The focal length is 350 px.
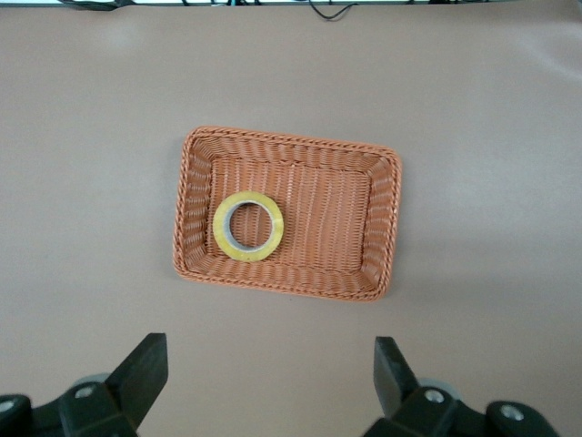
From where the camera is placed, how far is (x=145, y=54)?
616 mm

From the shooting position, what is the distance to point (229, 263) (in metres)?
0.608

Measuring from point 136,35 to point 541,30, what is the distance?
70.0 centimetres

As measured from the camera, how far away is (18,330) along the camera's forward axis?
24.81 inches

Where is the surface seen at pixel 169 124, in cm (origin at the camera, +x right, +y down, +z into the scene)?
(-21.8, -17.2, 61.7)

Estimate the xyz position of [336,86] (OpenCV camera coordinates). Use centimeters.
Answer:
(7.3, -23.6, 60.8)

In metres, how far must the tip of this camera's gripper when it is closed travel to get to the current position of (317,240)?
0.452

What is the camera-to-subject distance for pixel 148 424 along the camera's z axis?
2.061 feet

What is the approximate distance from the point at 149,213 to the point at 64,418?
564 mm

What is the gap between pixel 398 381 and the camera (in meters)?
0.116

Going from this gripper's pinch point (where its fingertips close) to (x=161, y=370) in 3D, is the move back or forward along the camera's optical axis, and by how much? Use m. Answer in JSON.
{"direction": "back", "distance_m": 0.019}

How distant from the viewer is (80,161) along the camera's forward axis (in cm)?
62.2

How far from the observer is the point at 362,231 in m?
0.608

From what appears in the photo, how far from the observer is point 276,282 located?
0.569 m

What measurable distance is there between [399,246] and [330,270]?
0.127 m

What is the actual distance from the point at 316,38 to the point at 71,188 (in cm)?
50.8

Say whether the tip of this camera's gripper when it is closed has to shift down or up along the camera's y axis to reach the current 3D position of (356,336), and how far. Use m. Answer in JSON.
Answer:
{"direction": "down", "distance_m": 0.137}

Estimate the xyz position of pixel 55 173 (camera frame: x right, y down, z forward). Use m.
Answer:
(-0.425, -0.087, 0.623)

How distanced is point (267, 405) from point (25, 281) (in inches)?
19.25

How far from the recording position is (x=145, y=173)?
62.0 cm

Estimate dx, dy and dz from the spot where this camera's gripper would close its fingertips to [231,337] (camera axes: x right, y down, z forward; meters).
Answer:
(-0.100, 0.141, 0.458)

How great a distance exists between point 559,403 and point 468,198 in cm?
39.1
